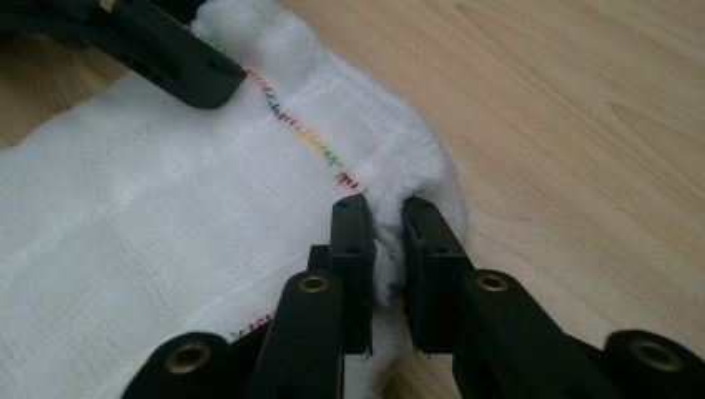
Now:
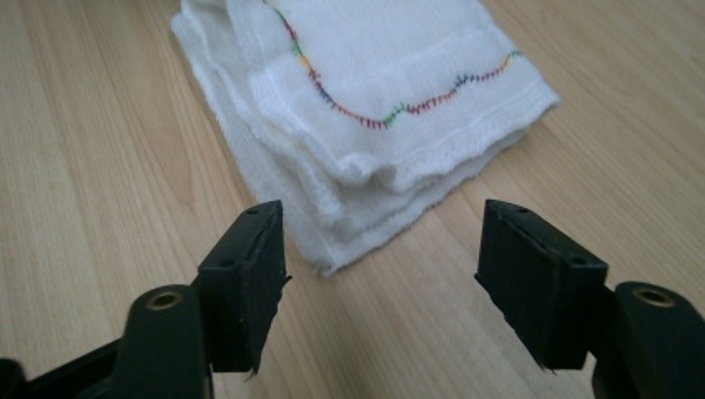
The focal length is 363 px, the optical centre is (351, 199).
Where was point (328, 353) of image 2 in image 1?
out of view
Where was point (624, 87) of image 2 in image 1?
[506, 202]
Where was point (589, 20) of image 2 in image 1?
[441, 82]
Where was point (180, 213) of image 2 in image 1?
out of view
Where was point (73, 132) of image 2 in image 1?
out of view
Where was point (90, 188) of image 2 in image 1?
out of view
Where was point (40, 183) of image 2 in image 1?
out of view
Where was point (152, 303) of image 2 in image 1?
on the gripper
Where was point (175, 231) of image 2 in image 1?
out of view
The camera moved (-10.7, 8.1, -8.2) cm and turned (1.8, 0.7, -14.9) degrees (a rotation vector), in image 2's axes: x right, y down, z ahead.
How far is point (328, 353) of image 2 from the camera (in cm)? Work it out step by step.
Match in image 1: out of view, so can't triangulate
Depth by eye ≈ 12.8 cm
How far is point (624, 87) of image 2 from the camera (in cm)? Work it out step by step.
Match in image 1: (506, 202)
Lens distortion: small
With the camera's turn undone = (506, 202) rotated by (-1.8, -0.7, 14.9) degrees = (494, 252)
Shift in y = 252 − 87 = 165 px
Pixels from centre = 252 − 199 = 53 px
Depth = (focal length × move down − pixels from centre × move ahead) ÷ shift = (363 × 8.1 − 53 × (-8.2)) ÷ 165 = (2940.3 − (-434.6)) ÷ 165 = 3374.9 ÷ 165 = 20.5 cm
